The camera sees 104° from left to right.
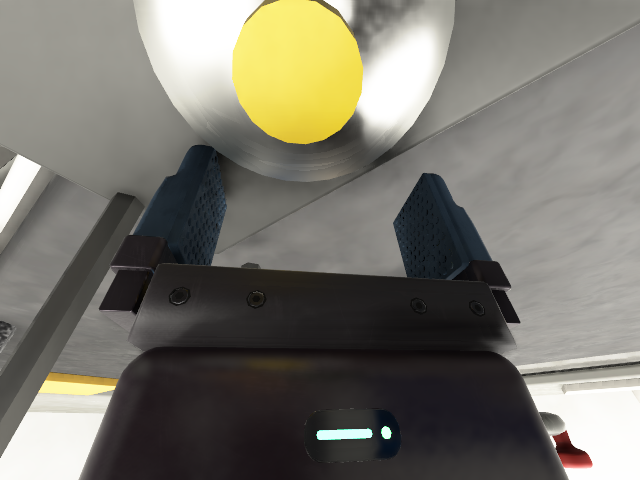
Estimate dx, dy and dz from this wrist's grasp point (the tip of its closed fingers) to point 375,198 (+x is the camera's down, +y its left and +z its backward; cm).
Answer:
(-0.4, -4.0, -4.8)

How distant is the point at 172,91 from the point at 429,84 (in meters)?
0.065

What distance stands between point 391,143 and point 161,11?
6.2 centimetres

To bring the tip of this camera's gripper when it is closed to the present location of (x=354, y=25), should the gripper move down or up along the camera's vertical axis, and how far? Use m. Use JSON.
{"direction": "up", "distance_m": 0.018}

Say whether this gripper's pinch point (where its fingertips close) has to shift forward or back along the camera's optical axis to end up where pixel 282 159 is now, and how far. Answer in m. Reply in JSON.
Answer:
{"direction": "back", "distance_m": 0.053}

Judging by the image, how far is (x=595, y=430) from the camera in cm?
184.2

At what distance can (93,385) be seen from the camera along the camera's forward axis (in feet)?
2.213

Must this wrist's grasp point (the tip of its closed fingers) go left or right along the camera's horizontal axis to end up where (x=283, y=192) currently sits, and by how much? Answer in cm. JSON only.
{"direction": "left", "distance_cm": 1.9}

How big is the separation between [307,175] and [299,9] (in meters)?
0.044

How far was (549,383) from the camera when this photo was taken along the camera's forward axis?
1.208m

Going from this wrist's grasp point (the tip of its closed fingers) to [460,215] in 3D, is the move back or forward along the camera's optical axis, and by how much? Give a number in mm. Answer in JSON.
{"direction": "back", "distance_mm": 24}

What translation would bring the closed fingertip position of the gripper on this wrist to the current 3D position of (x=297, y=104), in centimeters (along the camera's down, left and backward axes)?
(-0.6, 0.5, 7.2)

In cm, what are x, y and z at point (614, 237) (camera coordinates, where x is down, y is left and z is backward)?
(-0.2, -26.1, -22.2)

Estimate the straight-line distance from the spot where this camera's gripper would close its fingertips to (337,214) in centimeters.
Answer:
6.2

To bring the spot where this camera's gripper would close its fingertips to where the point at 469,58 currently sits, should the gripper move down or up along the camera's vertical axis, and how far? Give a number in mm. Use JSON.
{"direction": "up", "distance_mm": 39}

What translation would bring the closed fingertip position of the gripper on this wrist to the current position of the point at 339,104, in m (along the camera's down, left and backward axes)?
(-0.006, -0.005, 0.071)

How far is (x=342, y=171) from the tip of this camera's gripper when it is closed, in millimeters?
46

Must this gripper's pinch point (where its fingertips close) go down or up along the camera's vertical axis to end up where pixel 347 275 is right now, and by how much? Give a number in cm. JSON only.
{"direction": "down", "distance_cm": 3.5}

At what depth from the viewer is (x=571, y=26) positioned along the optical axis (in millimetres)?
83

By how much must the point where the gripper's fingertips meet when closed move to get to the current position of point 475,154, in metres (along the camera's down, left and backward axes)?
(-0.026, -0.094, -0.021)
